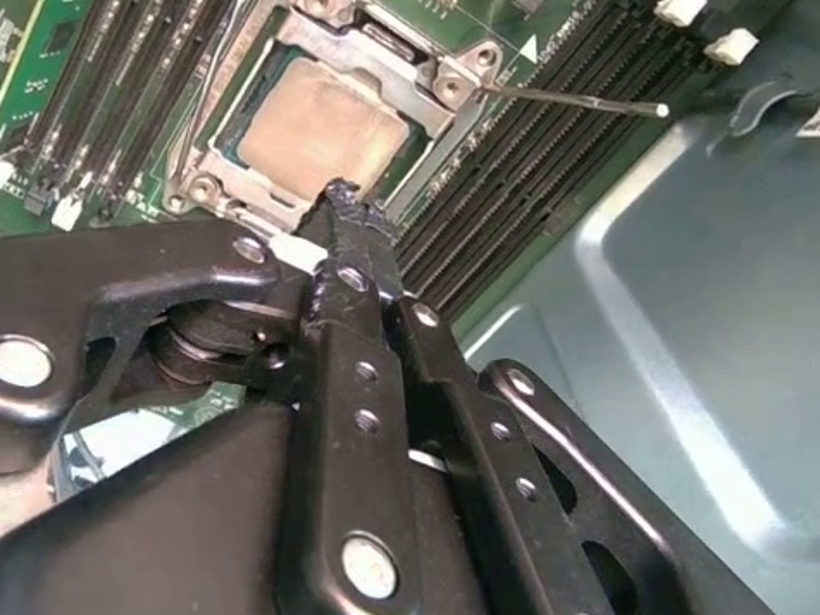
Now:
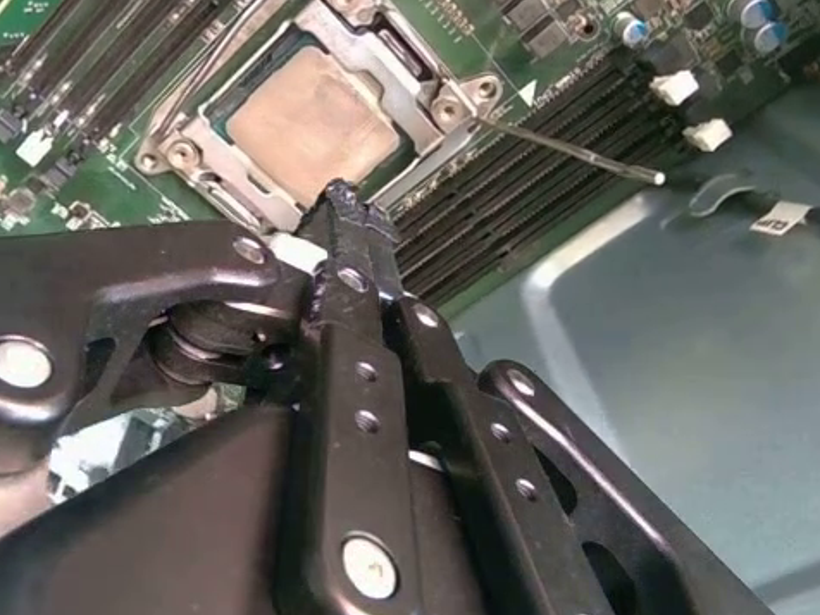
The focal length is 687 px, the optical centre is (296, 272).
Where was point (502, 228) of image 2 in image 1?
[537, 190]
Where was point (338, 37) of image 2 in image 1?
[323, 42]
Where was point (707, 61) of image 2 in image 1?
out of view
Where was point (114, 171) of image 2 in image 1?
[147, 218]
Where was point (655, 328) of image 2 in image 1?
[714, 261]
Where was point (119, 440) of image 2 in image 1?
hidden
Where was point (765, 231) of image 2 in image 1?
[813, 135]
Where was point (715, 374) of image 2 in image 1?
[785, 299]
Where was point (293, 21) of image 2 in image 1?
[276, 38]
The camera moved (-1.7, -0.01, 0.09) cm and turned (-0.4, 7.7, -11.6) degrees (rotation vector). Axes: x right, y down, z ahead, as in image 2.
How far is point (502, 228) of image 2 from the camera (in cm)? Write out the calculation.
In image 1: (537, 190)
Lens distortion: small
Without the rotation = (537, 190) rotated by (0.4, -7.7, 11.6) degrees = (450, 228)
Shift in x = 450 − 502 = -52 px
Pixels from centre = 450 − 296 = 154 px
Depth = (focal length × move right − pixels from centre × move ahead) ÷ shift = (687 × (-1.7) − 154 × 0.09) ÷ (-52) = (-1167.9 − 13.86) ÷ (-52) = -1181.76 ÷ (-52) = 22.7 cm
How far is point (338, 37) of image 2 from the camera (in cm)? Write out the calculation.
In image 1: (323, 42)
Lens distortion: small
Without the rotation = (323, 42) rotated by (0.4, -7.7, 11.6) degrees = (277, 38)
Shift in x = 277 − 338 = -61 px
Pixels from centre = 277 − 296 = -19 px
Depth = (focal length × move right − pixels from centre × move ahead) ÷ shift = (687 × (-1.7) − (-19) × 0.09) ÷ (-61) = (-1167.9 − (-1.71)) ÷ (-61) = -1166.19 ÷ (-61) = 19.1 cm
